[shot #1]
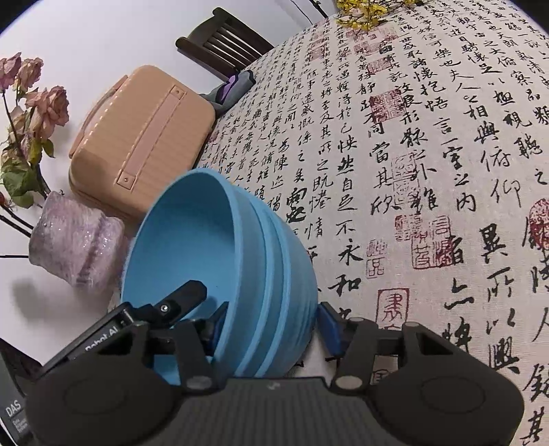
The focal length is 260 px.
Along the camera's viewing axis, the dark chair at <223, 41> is 74.0 cm out.
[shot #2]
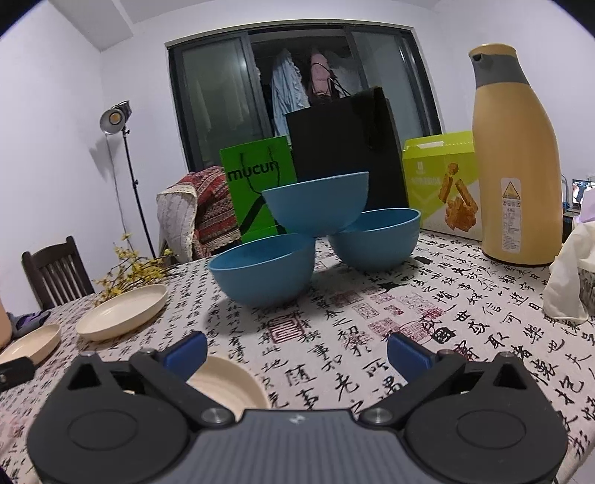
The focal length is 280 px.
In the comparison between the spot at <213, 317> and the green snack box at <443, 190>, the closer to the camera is the spot at <213, 317>.
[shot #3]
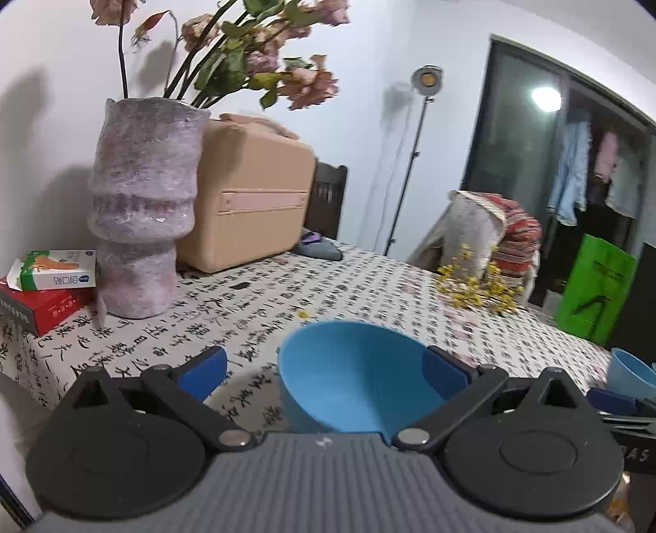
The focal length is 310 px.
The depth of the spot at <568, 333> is 63.1 cm.
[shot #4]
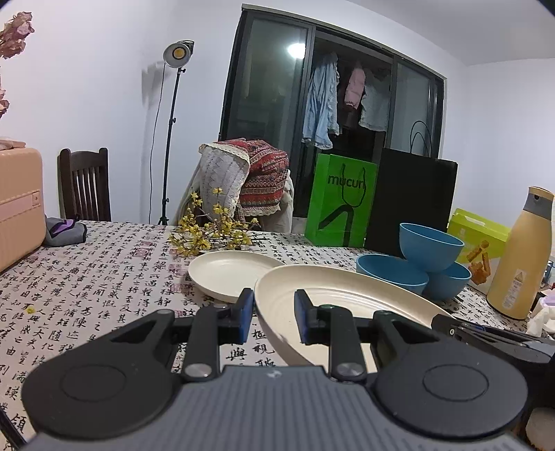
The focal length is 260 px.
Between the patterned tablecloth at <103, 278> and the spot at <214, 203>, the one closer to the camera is the patterned tablecloth at <103, 278>.
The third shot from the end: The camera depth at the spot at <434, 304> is 27.2 cm.
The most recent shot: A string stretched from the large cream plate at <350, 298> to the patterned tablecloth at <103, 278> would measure 42.4 cm.
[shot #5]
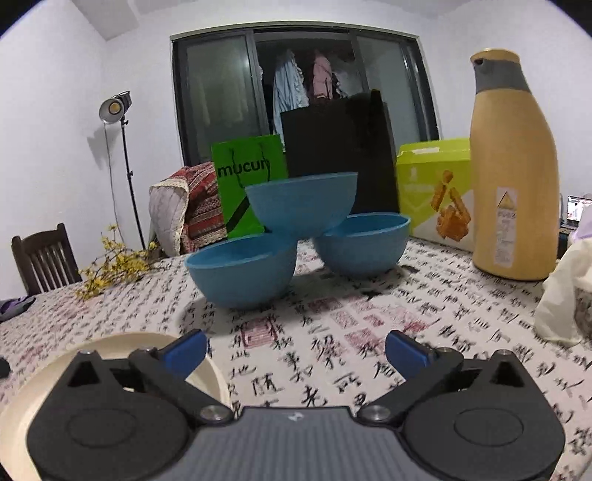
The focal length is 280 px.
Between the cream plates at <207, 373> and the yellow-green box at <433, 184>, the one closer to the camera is the cream plates.
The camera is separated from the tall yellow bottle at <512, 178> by 24.2 cm.
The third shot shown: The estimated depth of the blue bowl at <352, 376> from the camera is 28.6 cm.
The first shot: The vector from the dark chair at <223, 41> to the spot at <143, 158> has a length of 72.6 cm.
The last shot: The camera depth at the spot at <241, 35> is 167.0 cm.
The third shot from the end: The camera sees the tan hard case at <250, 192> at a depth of 46.2 cm.
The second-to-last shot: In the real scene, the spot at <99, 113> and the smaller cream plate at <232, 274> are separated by 107.0 cm, point to point.
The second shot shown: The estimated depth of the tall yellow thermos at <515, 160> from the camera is 24.7 cm.
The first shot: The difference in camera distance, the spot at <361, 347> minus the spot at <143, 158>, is -32.9 cm.
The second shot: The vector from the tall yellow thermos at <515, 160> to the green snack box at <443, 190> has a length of 21.1 cm.
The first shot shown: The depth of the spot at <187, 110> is 46.7 cm.
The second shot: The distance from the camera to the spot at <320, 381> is 20.8 cm.
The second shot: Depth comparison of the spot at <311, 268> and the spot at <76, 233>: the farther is the spot at <76, 233>.
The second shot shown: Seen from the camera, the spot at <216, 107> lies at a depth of 187.1 cm.
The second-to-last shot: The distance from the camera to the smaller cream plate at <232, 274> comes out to 50.7 cm.
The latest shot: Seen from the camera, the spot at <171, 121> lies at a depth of 169.8 cm.
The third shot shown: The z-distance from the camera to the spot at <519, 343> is 50.3 cm.
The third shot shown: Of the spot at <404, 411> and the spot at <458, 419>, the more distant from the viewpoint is the spot at <404, 411>.
